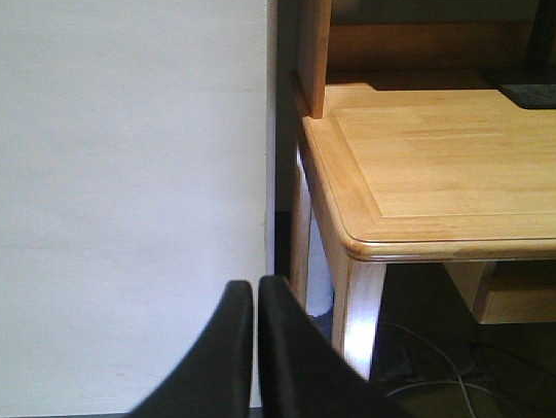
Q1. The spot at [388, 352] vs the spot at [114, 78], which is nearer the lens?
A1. the spot at [114, 78]

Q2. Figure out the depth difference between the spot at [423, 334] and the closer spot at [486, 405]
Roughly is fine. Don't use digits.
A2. twenty-three centimetres

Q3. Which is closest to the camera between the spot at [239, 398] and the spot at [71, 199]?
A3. the spot at [239, 398]

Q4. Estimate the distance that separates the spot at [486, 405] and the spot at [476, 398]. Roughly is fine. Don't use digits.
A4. two centimetres

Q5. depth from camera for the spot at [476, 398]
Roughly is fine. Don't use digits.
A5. one hundred fourteen centimetres

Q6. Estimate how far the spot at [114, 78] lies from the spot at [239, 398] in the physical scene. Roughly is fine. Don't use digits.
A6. sixty-six centimetres

